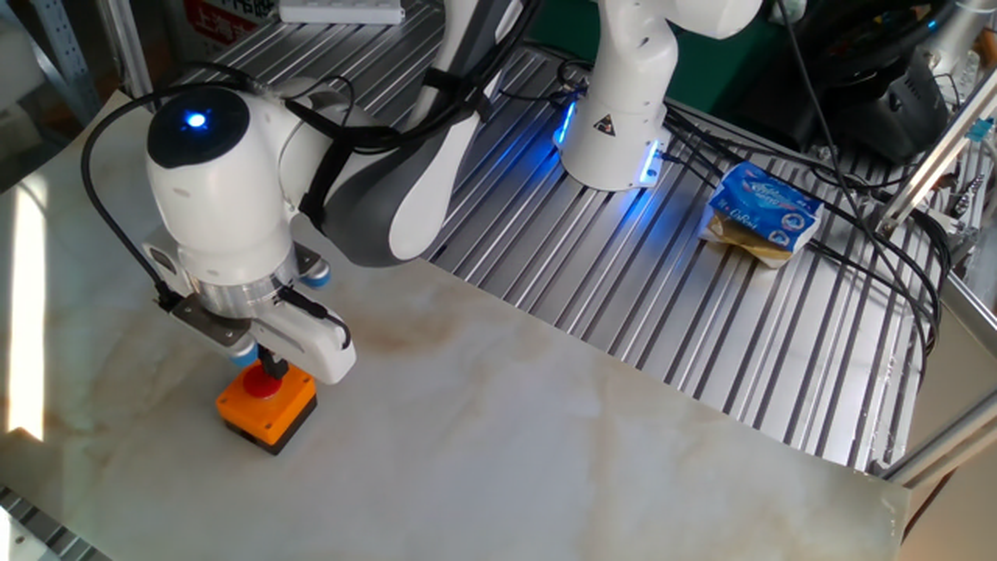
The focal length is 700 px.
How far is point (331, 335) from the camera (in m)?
0.59
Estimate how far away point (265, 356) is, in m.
0.70
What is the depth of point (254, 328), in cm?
63.9
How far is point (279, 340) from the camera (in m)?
0.63
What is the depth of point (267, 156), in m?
0.50
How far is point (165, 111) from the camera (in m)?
0.48
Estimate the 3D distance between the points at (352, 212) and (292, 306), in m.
0.13
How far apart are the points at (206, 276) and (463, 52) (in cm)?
26.1
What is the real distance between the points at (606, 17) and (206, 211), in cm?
64.6
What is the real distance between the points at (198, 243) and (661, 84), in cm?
70.4
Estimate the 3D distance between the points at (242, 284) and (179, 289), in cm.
15.9
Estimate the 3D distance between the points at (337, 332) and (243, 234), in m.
0.12
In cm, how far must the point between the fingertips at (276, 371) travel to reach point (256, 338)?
10.3
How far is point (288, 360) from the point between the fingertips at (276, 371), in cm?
11.2
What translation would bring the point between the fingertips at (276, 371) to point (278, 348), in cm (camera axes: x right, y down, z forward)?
3.5, -3.5, -10.7
